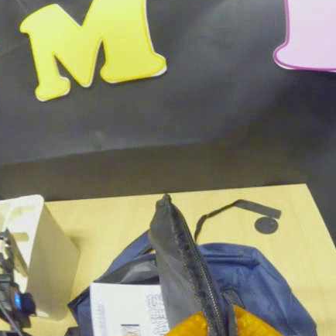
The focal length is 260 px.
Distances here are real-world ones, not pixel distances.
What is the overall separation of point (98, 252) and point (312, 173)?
58.6cm

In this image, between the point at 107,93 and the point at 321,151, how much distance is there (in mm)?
520

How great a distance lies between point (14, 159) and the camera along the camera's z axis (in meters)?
0.72

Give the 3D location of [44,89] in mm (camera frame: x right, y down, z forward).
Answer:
(-326, -244, 579)

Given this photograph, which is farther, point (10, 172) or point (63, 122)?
point (10, 172)

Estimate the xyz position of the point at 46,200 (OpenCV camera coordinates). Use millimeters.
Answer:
(-428, 102, 818)

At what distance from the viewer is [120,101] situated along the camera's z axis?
0.56 meters

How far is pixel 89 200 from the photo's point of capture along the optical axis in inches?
30.26

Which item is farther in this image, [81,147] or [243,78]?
[81,147]

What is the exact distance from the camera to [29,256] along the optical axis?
38.9 cm

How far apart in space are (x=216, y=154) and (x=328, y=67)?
0.34 meters

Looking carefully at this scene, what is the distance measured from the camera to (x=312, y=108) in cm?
46.4

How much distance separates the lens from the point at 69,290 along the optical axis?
476 mm

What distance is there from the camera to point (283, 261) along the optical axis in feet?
1.45

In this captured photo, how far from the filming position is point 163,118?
21.89 inches

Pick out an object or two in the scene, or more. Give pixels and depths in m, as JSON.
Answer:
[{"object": "table", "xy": [303, 240], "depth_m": 0.474}, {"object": "schoolbag", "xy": [264, 294], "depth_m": 0.338}, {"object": "cream bookshelf", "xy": [40, 248], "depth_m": 0.429}]

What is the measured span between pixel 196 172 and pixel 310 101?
337 mm
